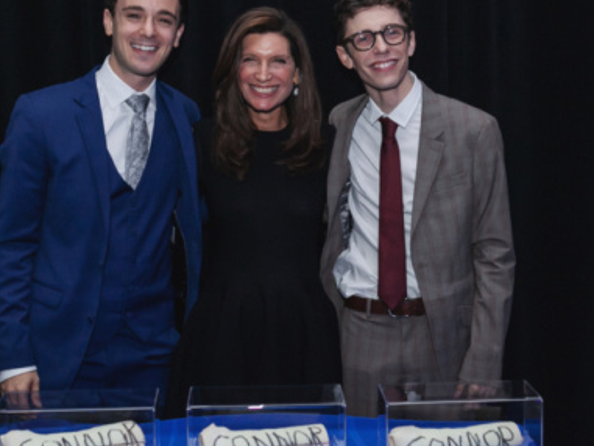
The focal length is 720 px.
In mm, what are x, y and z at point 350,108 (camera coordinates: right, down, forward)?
(172, -374, 2348)

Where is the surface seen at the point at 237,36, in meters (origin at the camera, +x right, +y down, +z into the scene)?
(-0.18, -0.56, 2.15)

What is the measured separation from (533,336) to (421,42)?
4.13ft

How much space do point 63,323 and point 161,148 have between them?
0.58 metres

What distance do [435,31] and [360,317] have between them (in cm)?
123

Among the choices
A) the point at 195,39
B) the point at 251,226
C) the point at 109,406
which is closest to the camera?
the point at 109,406

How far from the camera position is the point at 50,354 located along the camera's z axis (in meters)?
2.05

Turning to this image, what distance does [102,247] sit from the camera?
2020 mm

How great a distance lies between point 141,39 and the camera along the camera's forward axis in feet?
6.90

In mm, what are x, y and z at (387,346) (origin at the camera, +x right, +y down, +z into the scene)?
(267, 366, 2138)

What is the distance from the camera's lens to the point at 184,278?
221 cm

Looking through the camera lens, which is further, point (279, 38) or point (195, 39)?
point (195, 39)

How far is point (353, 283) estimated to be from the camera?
215 centimetres

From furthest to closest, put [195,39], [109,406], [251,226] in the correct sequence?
[195,39]
[251,226]
[109,406]

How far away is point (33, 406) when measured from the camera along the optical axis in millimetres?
1278

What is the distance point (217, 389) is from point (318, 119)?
43.5 inches

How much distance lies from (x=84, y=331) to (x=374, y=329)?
0.84 meters

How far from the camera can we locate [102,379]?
2.13 metres

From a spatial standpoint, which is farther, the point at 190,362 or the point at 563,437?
the point at 563,437

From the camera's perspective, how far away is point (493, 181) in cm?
208

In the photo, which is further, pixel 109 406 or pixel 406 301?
pixel 406 301

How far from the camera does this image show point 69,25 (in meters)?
2.74

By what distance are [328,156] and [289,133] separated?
0.46ft
